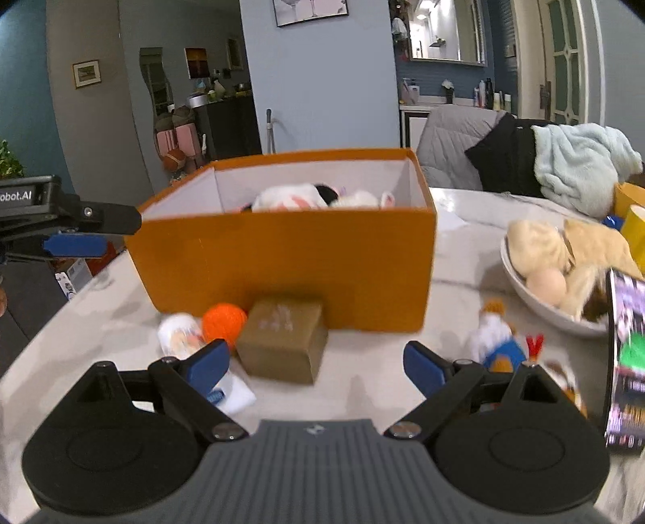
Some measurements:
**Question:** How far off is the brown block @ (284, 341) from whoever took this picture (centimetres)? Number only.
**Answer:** 20.8

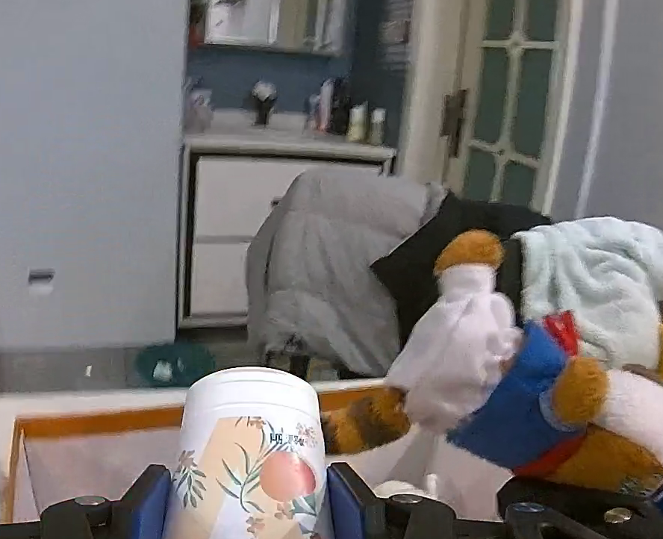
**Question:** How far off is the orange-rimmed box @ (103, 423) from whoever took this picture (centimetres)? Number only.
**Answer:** 28.6

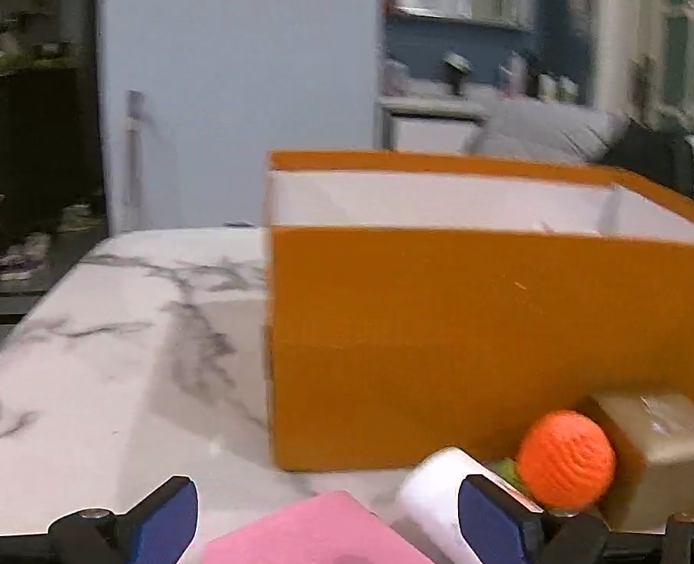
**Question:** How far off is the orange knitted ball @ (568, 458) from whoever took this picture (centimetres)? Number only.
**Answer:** 21.1

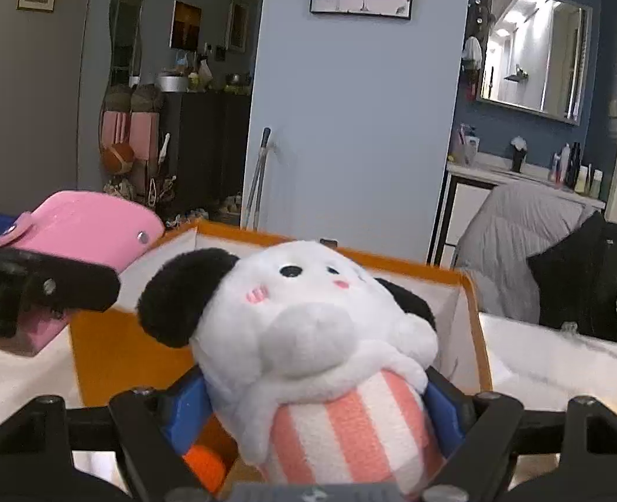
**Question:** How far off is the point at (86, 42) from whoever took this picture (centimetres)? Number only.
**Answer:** 217.8

